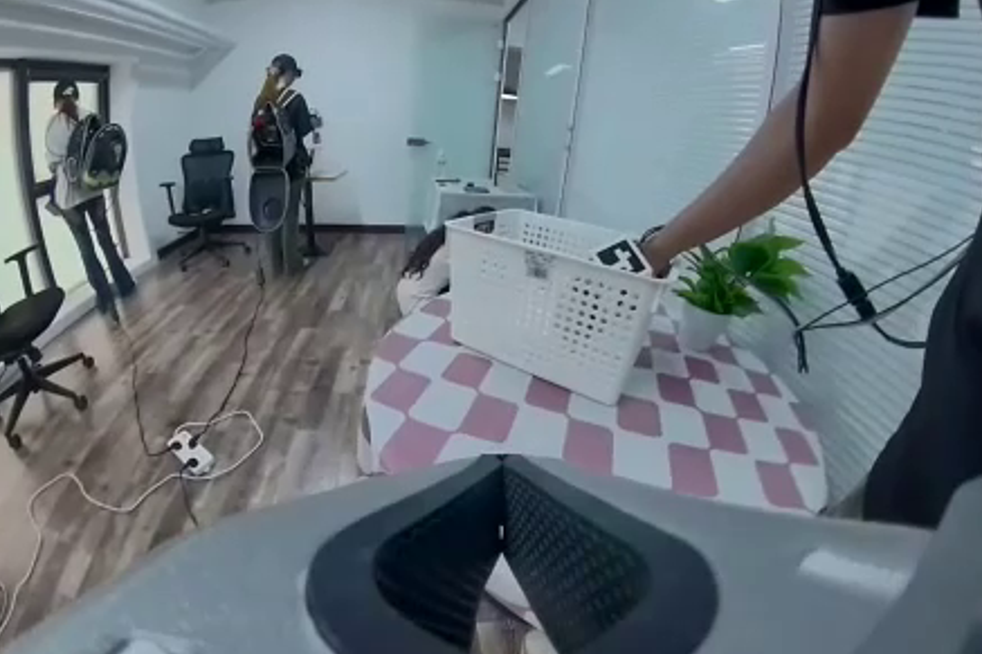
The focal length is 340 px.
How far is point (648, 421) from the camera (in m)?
0.471
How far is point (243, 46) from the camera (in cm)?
248.5
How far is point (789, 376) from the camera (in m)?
0.610
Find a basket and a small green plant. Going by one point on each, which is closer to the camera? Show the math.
Basket: pixel (544, 311), depth ≈ 48.8 cm
Small green plant: pixel (720, 286), depth ≈ 63.0 cm
Compare the depths: 48.8 < 63.0
Closer to the camera: basket
